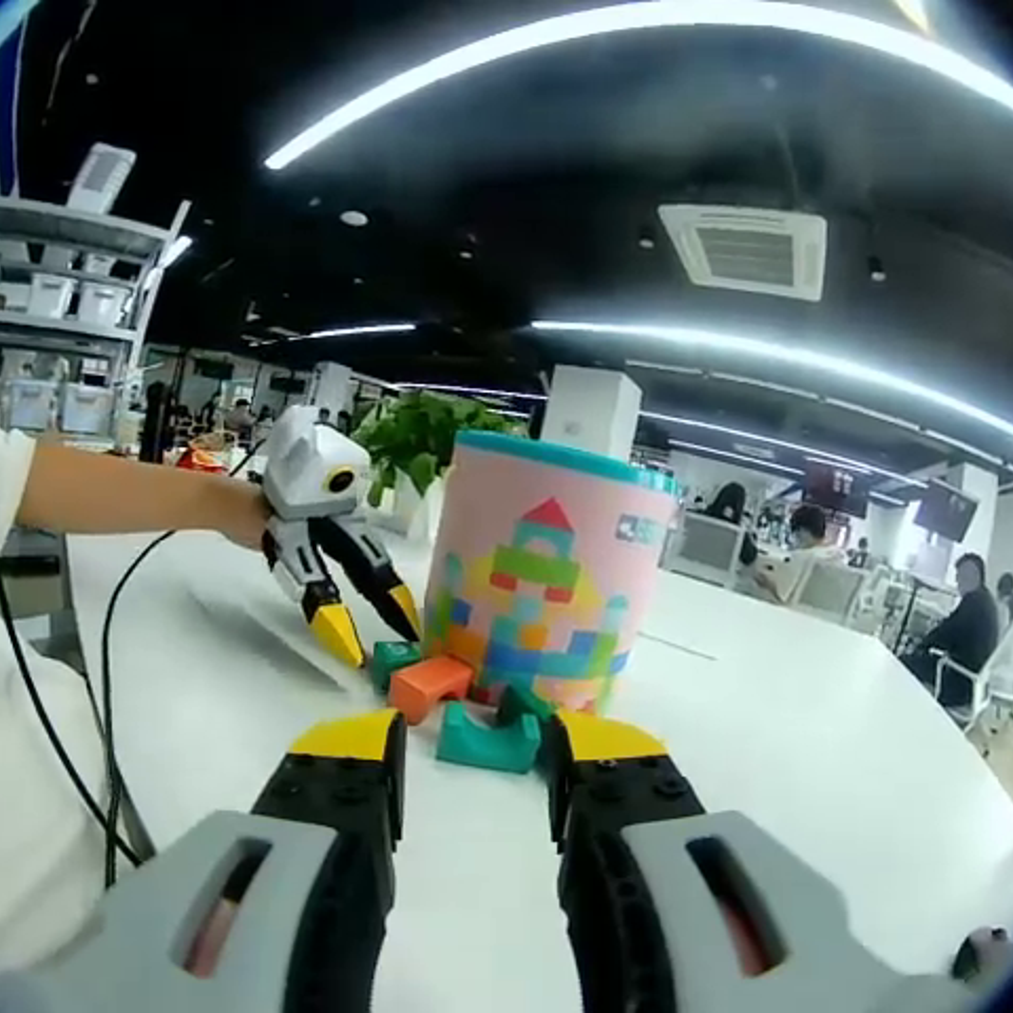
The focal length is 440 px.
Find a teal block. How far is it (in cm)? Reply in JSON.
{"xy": [490, 737], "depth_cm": 25.0}
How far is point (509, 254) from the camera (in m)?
3.176
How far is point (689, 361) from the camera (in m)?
4.383
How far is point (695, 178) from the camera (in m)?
1.632
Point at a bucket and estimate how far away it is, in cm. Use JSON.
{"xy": [551, 570], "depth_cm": 30.4}
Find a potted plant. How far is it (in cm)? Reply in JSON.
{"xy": [425, 442], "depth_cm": 77.5}
